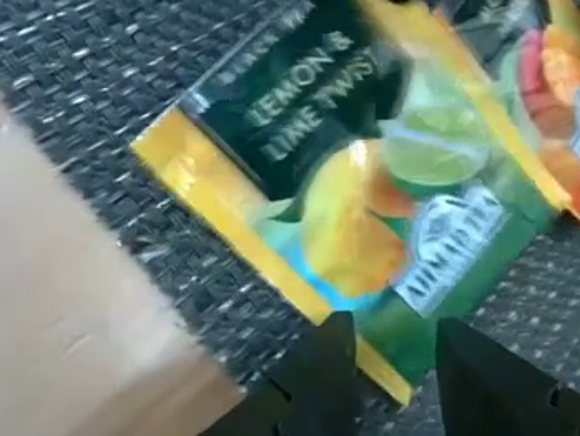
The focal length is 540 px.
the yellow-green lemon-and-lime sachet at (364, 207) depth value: 112 mm
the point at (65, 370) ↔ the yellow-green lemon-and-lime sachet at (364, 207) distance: 62 mm
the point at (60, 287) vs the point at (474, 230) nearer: The point at (60, 287)
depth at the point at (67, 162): 94 mm
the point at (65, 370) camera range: 88 mm
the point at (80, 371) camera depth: 89 mm
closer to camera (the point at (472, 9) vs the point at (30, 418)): The point at (30, 418)
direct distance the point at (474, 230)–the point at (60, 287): 87 mm
